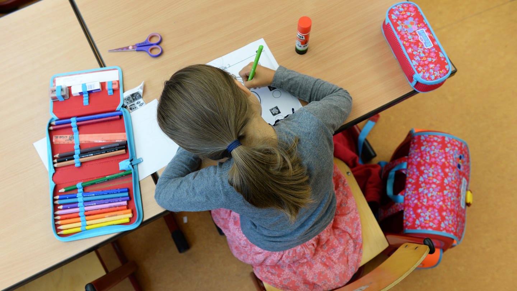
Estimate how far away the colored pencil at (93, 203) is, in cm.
89.1
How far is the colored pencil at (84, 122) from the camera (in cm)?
93.9
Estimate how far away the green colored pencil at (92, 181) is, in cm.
90.4
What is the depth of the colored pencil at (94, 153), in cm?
91.7
